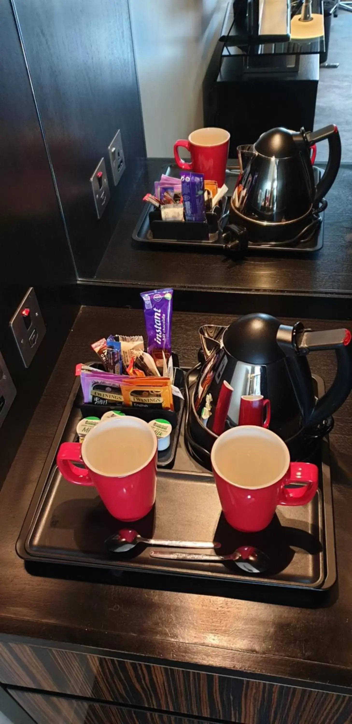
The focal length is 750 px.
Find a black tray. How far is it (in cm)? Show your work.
Location: (181, 518)
Edges: (27, 514), (333, 540)
Size in the image = sqrt((333 - 27)^2 + (540 - 514)^2) = 307 px
Real size: about 36.0 cm
Distance = focal length * real size / size in the image = 750 * 36.0 / 307 = 87.9 cm
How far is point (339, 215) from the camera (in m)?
1.331
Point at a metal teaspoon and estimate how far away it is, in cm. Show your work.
Location: (237, 556)
Edges: (149, 554), (269, 560)
Size in the image = sqrt((269 - 149)^2 + (560 - 554)^2) = 120 px
Real size: about 13.5 cm
Distance = focal length * real size / size in the image = 750 * 13.5 / 120 = 84.4 cm
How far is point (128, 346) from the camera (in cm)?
98.3
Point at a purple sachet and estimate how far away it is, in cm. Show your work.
Location: (158, 322)
Edges: (157, 289), (159, 365)
Size in the image = sqrt((159 - 157)^2 + (365 - 289)^2) = 76 px
Real size: about 9.9 cm
Distance = focal length * real size / size in the image = 750 * 9.9 / 76 = 97.7 cm
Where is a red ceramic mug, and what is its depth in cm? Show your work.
Location: (258, 476)
Edges: (217, 439), (303, 504)
Size in the image = sqrt((303 - 217)^2 + (504 - 439)^2) = 108 px
Real size: about 11.9 cm
Distance = focal length * real size / size in the image = 750 * 11.9 / 108 = 82.6 cm
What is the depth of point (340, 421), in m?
0.997
